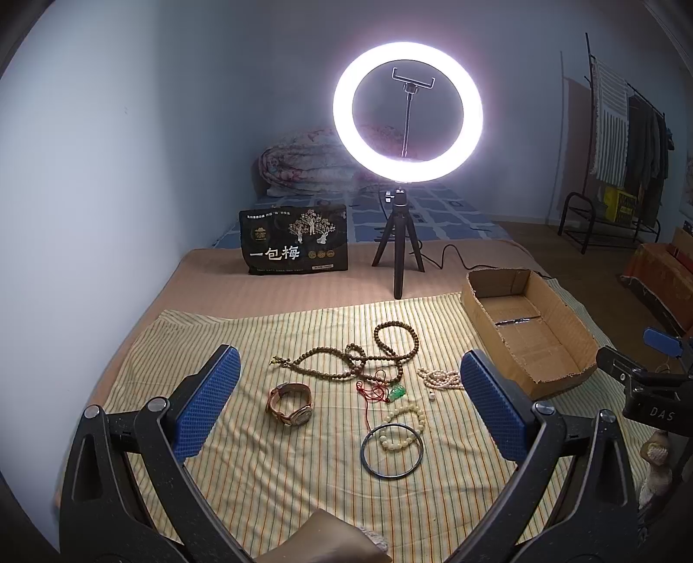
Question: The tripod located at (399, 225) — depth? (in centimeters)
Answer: Approx. 50.1 cm

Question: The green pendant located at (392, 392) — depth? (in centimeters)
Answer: Approx. 32.6 cm

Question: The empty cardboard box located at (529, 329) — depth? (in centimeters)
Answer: Approx. 39.5 cm

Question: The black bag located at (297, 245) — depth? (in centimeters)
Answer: Approx. 57.6 cm

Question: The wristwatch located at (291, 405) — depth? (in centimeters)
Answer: Approx. 31.4 cm

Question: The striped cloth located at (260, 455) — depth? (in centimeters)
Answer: Approx. 25.1 cm

